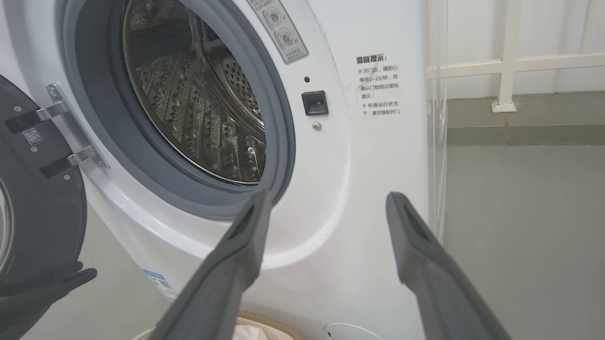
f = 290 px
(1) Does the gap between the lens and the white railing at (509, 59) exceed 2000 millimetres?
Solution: no
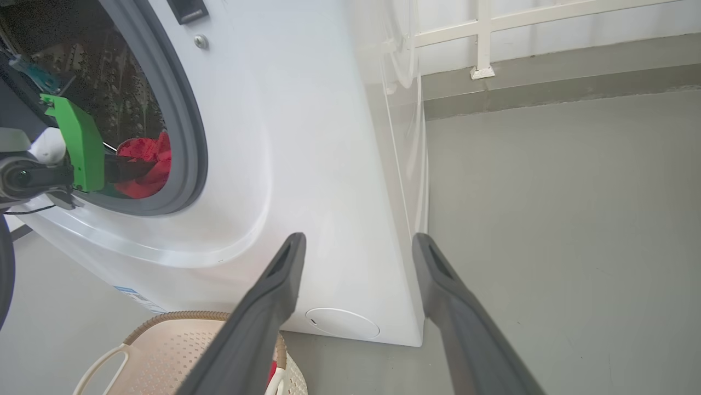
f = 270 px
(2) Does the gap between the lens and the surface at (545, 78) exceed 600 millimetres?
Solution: yes
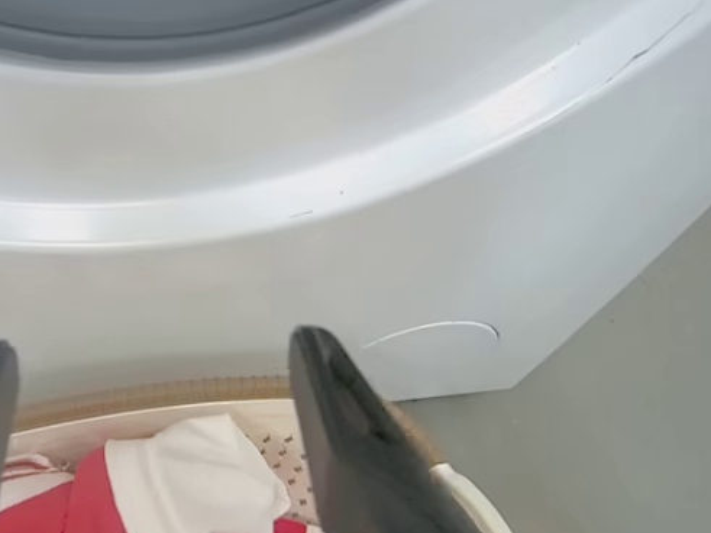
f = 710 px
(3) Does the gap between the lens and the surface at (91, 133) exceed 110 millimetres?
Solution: yes
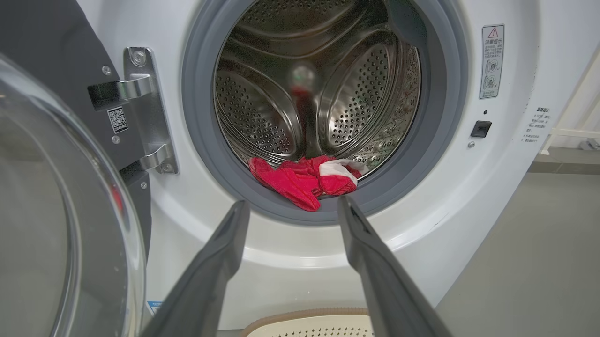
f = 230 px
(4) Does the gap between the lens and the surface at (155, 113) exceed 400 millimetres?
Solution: no
